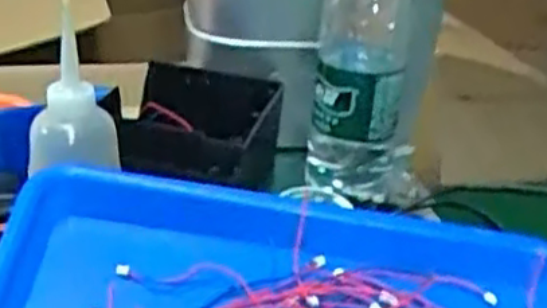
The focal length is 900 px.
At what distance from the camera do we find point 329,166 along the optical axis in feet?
2.243

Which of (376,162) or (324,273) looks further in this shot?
(376,162)

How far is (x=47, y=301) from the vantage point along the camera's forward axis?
1.731 feet

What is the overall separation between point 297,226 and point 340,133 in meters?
0.123

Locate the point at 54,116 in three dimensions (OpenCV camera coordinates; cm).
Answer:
(-13.7, -2.4, 55.8)

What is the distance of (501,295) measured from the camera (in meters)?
0.544

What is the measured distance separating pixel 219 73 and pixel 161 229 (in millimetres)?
207

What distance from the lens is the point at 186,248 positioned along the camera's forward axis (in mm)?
553

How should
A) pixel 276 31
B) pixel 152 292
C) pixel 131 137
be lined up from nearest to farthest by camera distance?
pixel 152 292, pixel 131 137, pixel 276 31

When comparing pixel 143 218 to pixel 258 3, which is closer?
pixel 143 218

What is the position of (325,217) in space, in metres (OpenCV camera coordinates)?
(0.031, 0.038, 0.544)

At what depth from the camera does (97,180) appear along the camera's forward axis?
1.786ft

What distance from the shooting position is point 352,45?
651mm

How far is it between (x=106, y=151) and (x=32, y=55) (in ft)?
1.155

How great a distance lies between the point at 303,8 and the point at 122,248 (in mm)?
247

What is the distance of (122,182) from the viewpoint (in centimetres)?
54.7

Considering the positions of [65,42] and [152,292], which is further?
[65,42]

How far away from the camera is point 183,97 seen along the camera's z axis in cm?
74.5

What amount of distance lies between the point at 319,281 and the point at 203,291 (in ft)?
0.220

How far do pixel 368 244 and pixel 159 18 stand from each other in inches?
30.15

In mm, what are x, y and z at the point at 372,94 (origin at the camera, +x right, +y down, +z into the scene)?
(68, -41, 624)

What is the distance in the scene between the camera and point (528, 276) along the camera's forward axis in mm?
545

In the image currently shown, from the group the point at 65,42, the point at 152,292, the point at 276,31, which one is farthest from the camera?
the point at 65,42
